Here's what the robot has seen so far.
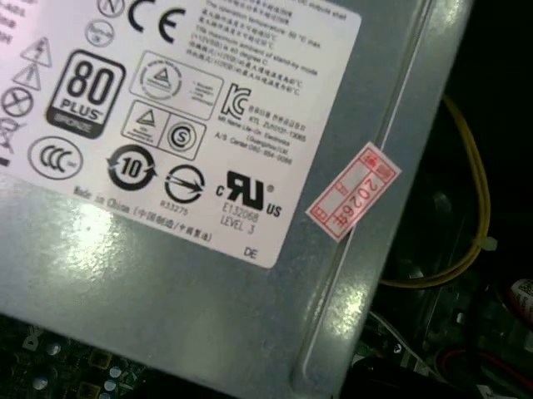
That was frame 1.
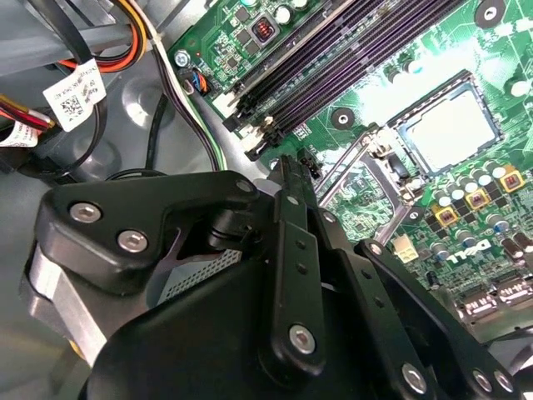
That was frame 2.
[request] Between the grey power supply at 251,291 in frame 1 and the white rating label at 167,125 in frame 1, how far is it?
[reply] Approximately 2.8 centimeters.
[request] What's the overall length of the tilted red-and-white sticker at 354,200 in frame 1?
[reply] Maybe 1.5 centimeters.
